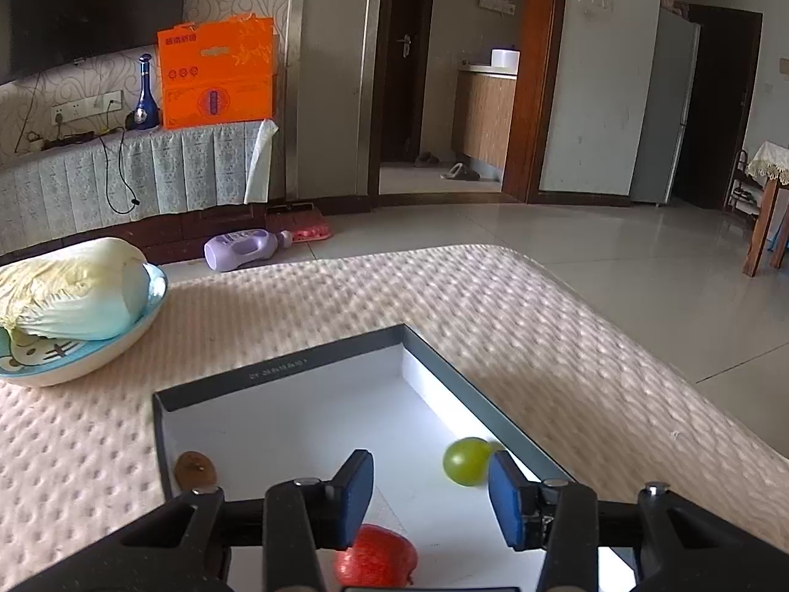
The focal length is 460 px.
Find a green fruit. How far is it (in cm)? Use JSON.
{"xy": [467, 461], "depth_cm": 23.8}
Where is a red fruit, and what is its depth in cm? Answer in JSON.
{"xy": [378, 556], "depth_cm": 17.6}
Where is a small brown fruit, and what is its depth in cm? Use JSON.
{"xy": [195, 470], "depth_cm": 21.6}
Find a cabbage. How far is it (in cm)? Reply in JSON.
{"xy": [64, 295], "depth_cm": 28.0}
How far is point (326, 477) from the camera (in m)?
0.246
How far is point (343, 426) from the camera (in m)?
0.281
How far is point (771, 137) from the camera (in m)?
2.867
